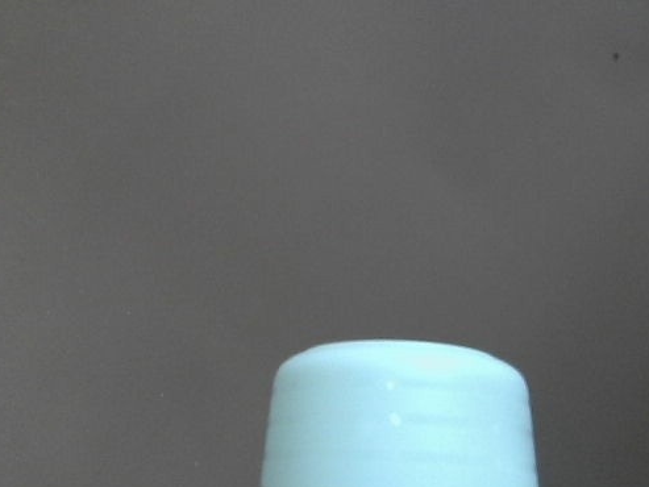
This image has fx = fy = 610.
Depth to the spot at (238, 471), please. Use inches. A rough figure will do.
13 in
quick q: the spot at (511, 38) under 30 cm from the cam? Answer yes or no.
No
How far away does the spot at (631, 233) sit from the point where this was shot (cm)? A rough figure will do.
34 cm
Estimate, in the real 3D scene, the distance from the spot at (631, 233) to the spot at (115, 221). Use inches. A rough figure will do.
12 in
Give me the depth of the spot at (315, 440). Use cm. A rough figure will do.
12 cm
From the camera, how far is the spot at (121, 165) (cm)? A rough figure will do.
39 cm
